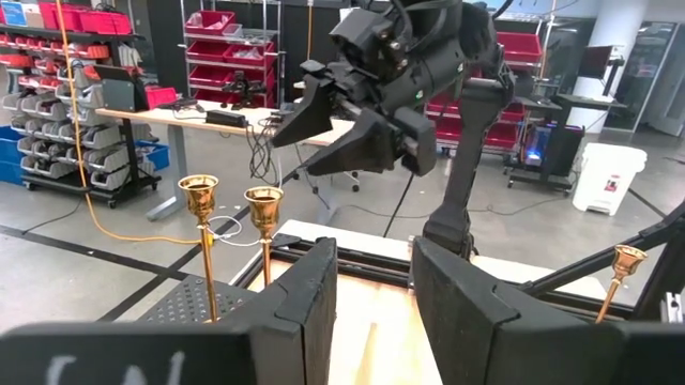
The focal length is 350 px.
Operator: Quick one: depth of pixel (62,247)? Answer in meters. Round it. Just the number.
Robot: 2.16
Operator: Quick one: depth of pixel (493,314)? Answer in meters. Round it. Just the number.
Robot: 0.06
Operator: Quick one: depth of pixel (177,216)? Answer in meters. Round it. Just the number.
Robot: 2.66
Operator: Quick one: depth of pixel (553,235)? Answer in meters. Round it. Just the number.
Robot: 2.79
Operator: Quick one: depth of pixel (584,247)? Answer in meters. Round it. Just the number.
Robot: 2.64
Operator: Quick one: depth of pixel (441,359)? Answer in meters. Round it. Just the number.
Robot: 0.08
